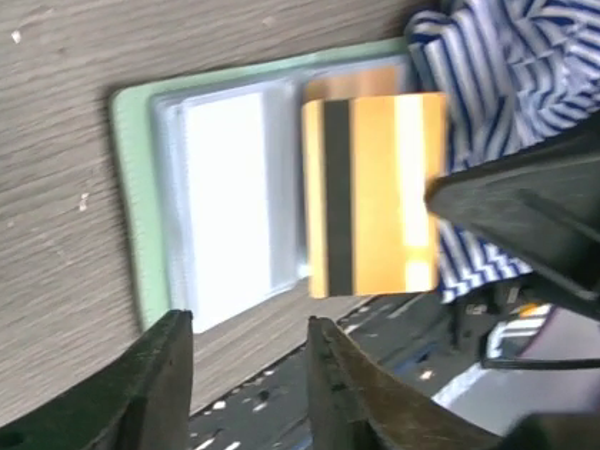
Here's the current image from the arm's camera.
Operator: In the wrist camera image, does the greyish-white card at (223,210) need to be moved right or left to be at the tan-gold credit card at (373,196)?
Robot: right
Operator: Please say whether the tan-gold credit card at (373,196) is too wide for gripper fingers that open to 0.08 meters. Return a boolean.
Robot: false
